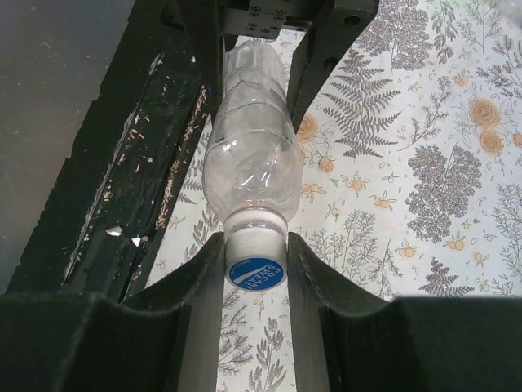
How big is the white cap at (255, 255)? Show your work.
Physical span ≈ 3.8 cm
Endpoints: (255, 207), (255, 290)
Span in the image = 290 − 207 = 83 px
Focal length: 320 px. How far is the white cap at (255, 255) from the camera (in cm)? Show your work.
Depth = focal length × physical span ÷ span in the image = 320 × 3.8 ÷ 83 = 14.7 cm
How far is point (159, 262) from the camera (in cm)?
34.9
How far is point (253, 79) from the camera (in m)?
0.207
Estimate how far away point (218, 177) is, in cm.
16.7
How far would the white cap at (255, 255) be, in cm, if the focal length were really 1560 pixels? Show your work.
Depth = focal length × physical span ÷ span in the image = 1560 × 3.8 ÷ 83 = 71.4 cm
